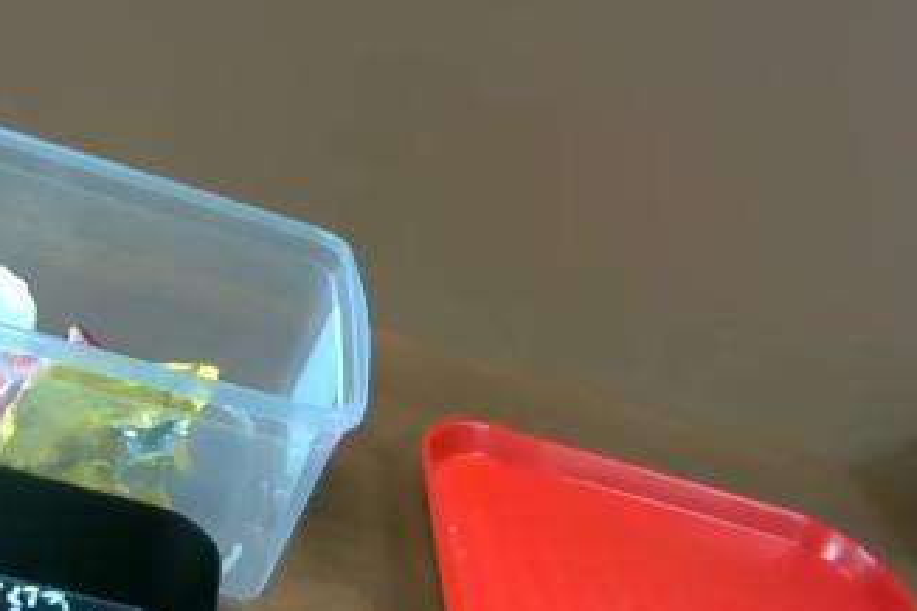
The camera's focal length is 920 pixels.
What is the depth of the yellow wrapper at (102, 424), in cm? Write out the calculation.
Actual span ~ 5.7 cm
Edges: (13, 403), (185, 445)
Span in the image = sqrt((185 - 13)**2 + (445 - 403)**2) = 177 px
Depth = focal length * actual span / span in the image = 920 * 5.7 / 177 = 29.6 cm
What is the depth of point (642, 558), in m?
0.481
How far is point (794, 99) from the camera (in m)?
0.559
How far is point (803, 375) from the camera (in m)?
0.666
